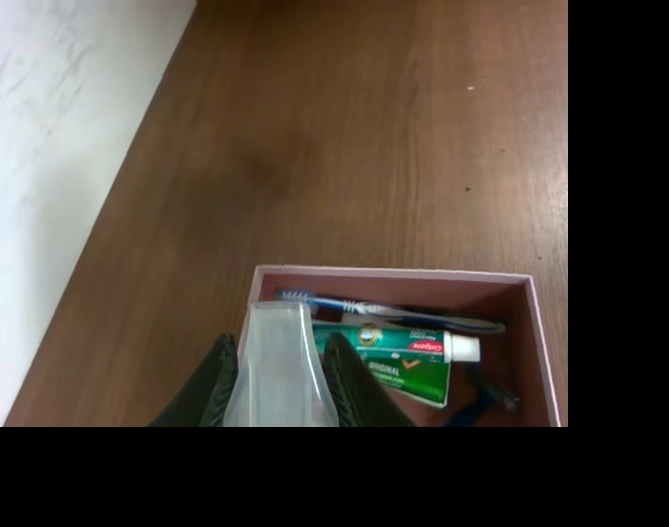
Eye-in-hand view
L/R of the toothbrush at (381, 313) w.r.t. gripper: right
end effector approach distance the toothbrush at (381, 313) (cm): 18.6
